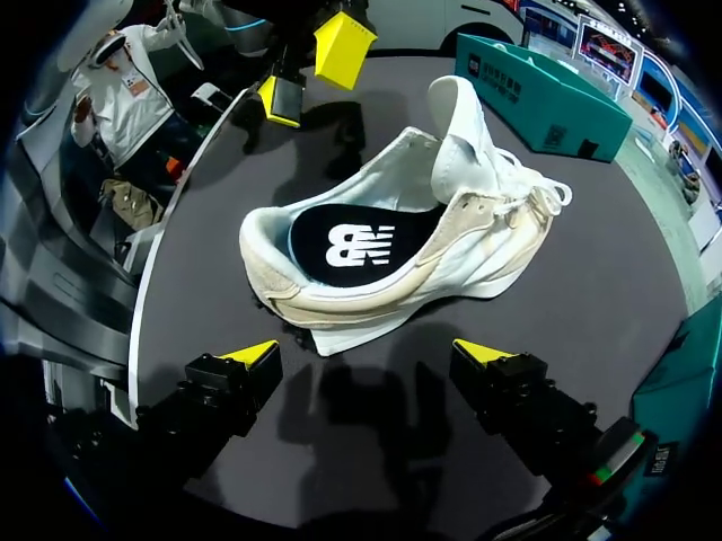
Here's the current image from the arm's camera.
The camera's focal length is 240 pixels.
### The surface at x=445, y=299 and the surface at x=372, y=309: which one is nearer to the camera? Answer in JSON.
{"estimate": "surface at x=372, y=309"}

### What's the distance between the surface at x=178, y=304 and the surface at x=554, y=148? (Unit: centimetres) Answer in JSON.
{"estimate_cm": 60.4}

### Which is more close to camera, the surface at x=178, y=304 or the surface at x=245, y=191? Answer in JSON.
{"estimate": "surface at x=178, y=304"}

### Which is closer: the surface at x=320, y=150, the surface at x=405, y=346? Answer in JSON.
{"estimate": "surface at x=405, y=346"}

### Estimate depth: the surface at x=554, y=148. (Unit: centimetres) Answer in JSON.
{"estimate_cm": 28.1}

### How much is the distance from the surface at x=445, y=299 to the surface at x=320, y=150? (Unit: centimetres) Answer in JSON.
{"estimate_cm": 26.7}

